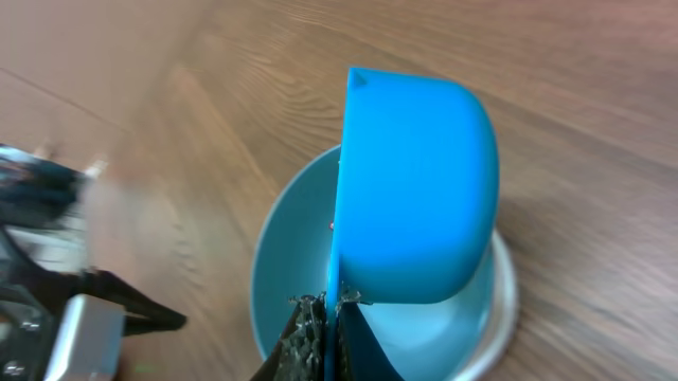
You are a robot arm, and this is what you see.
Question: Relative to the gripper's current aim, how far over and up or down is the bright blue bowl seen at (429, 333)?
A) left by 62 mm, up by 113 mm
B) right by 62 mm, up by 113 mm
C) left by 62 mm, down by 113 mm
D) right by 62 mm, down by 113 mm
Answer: D

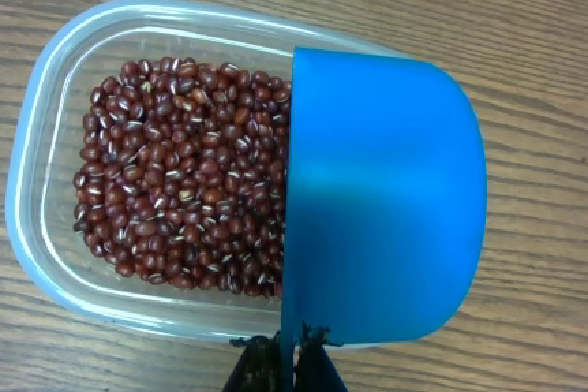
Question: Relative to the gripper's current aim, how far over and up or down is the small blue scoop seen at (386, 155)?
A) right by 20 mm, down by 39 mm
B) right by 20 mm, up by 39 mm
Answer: B

